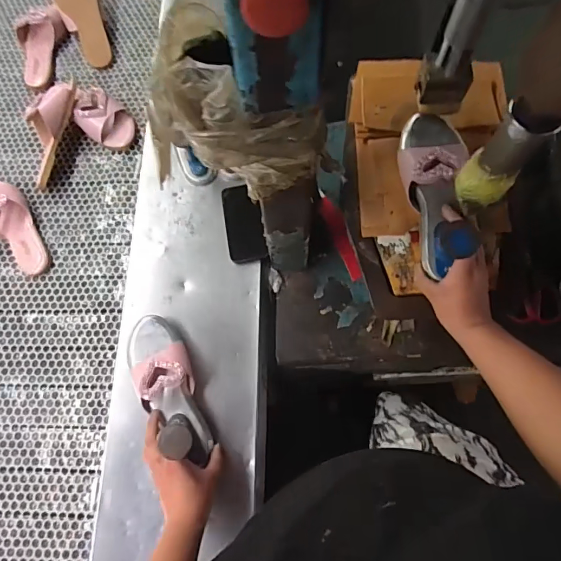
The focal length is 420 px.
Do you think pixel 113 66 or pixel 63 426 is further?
pixel 113 66

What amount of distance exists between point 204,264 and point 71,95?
0.420 m

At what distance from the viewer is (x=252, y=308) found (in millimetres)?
738

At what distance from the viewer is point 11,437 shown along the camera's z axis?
0.730 metres

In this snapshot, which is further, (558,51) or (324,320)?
(324,320)

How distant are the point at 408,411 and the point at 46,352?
26.72 inches

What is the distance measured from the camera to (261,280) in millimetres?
754

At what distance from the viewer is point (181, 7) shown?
1.369ft

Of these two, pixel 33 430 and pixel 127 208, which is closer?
pixel 33 430

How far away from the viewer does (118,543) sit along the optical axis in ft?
2.075

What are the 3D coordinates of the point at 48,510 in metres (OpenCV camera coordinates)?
(-0.383, 0.380, 0.698)

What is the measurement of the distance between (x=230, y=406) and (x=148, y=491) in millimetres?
182

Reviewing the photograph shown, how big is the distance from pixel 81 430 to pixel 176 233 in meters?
0.379

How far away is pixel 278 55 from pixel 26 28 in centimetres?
92.0

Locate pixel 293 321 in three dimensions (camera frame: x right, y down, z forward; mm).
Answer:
(24, 73, 755)

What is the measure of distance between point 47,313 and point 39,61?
22.16 inches

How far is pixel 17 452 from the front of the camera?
722 mm

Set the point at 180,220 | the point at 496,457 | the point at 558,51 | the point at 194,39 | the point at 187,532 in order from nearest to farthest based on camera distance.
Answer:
the point at 558,51
the point at 194,39
the point at 187,532
the point at 496,457
the point at 180,220

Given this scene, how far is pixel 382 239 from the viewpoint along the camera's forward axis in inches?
24.55

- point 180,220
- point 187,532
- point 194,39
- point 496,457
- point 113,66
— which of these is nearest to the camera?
point 194,39

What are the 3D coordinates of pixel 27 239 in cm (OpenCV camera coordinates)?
(-48.4, -7.8, 80.8)

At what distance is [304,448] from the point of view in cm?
157.4

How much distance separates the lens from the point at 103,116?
2.772 ft
